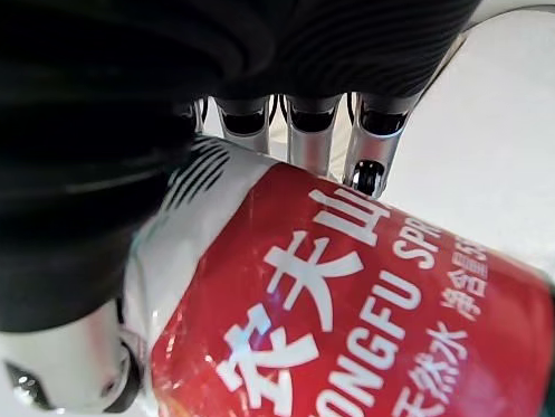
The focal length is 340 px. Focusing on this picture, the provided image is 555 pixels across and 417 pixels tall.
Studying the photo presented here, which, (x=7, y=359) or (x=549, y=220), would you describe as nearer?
(x=7, y=359)

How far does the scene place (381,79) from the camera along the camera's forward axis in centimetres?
7.1

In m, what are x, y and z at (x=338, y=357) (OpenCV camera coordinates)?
(0.012, 0.028, 0.064)

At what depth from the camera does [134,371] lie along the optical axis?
0.246 feet

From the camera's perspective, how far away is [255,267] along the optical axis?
0.075 meters

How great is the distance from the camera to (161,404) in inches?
2.84

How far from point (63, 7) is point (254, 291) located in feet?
0.182

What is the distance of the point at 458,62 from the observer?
20.19 inches

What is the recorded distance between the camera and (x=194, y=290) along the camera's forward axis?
0.075 meters

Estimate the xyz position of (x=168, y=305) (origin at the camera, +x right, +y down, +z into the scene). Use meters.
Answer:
(-0.024, 0.021, 0.073)

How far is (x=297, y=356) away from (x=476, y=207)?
407 mm

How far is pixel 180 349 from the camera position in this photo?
7.1 cm

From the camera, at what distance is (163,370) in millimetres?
72

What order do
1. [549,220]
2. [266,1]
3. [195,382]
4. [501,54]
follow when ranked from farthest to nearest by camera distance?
[501,54] → [549,220] → [195,382] → [266,1]

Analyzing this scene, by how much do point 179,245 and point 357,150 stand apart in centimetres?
9.4

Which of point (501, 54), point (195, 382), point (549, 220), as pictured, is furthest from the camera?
point (501, 54)

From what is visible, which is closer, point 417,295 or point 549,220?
point 417,295

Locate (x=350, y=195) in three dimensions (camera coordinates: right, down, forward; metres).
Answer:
(0.019, -0.003, 0.087)

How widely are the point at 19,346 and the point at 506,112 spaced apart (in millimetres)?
486

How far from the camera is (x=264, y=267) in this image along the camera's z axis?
0.243ft

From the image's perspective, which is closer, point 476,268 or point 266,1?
point 266,1

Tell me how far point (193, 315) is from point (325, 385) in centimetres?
3.1

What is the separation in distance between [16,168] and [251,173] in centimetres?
5.0
